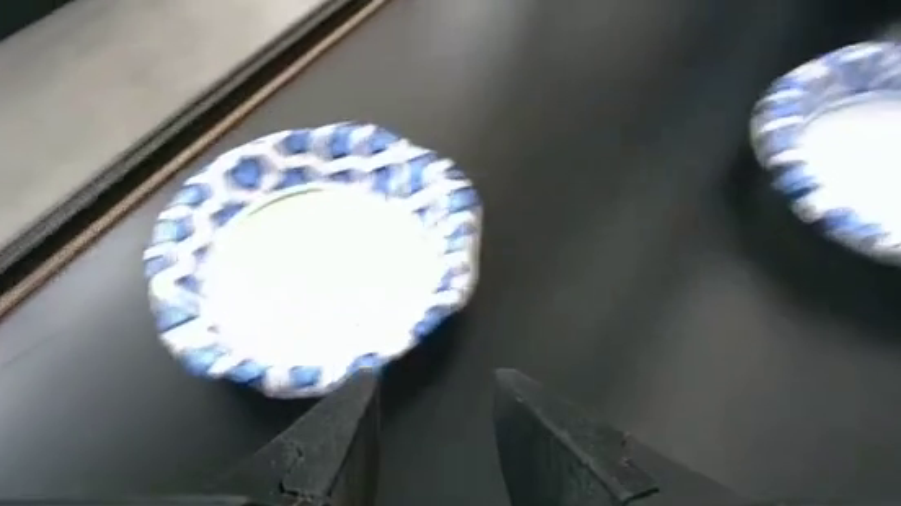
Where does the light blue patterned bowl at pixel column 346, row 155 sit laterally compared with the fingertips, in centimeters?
Left by 3.9 centimeters
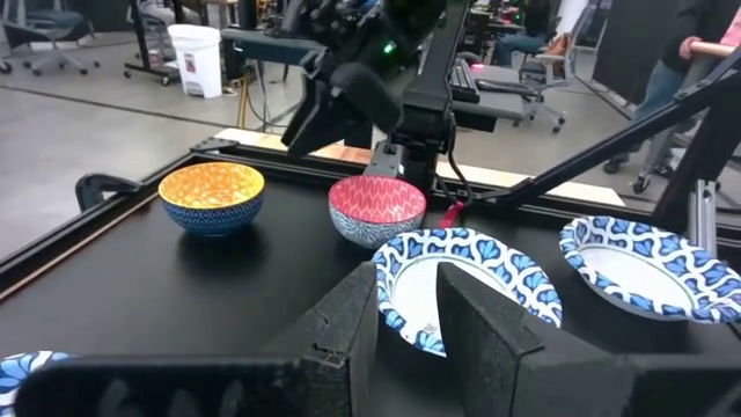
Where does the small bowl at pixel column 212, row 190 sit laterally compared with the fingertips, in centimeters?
Left by 22.1 centimeters
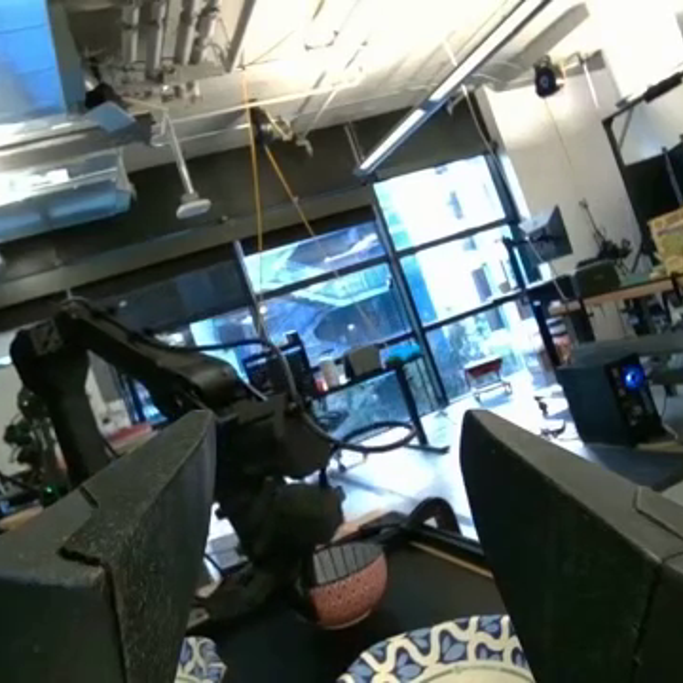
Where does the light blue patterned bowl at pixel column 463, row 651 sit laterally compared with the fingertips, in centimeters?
Right by 11.4 centimeters
